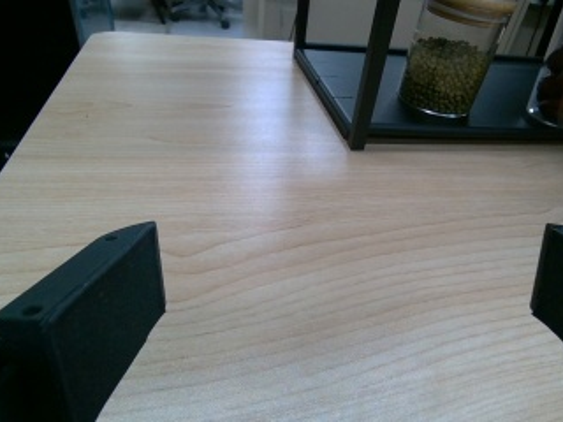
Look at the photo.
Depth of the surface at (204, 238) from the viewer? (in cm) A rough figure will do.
18 cm
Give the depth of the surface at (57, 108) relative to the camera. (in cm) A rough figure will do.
27 cm
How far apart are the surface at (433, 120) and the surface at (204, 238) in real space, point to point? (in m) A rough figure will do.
0.21 m
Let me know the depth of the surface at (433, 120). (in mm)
291 mm
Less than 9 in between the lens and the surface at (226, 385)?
Yes
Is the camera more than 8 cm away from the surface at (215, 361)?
Yes
